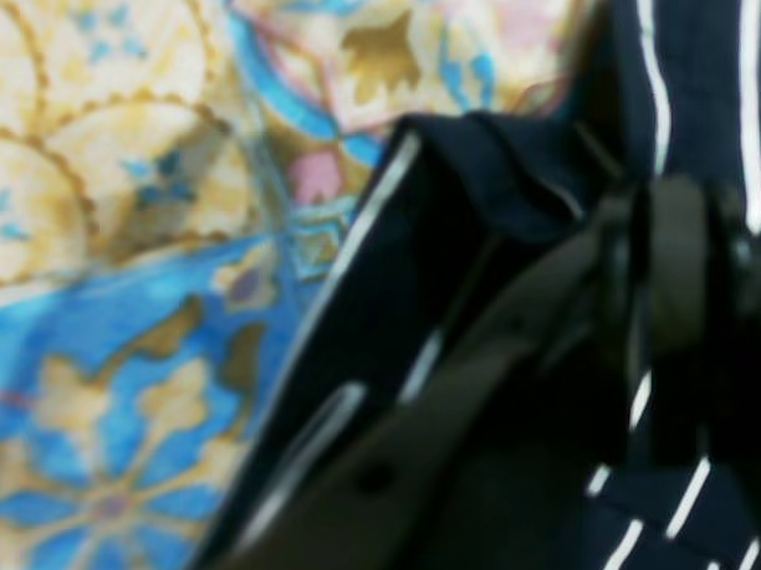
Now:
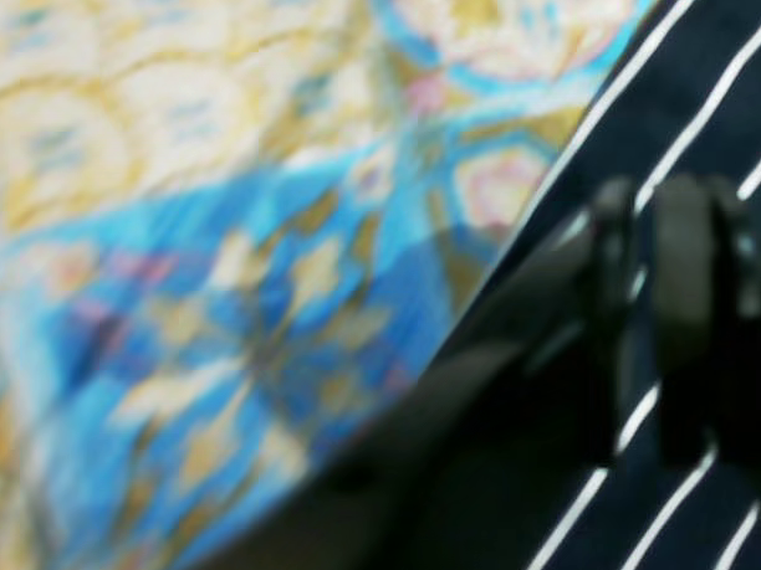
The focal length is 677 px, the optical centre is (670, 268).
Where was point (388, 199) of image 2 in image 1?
[273, 305]
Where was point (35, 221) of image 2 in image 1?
out of view
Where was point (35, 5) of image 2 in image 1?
out of view
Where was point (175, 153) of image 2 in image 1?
out of view
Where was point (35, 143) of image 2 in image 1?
out of view
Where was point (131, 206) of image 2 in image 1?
out of view
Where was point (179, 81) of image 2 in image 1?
out of view
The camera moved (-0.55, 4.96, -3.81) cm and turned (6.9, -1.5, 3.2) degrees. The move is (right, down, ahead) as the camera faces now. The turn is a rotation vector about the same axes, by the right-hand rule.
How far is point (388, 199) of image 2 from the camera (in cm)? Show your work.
Match in image 1: (273, 305)
Lens distortion: small
With the camera's turn undone = (273, 305) rotated by (-6.9, 1.5, -3.2) degrees = (295, 408)
Shift in y = 408 - 199 = 209 px
Pixels from centre = 408 - 268 = 140 px
Depth = (focal length · move down - pixels from centre · move ahead) / shift = (677 · 4.96 - 140 · (-3.81)) / 209 = (3357.92 - (-533.4)) / 209 = 3891.32 / 209 = 18.6 cm
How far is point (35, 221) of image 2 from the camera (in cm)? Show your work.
Match in image 1: out of view, so can't triangulate
Estimated depth ≈ 15.5 cm
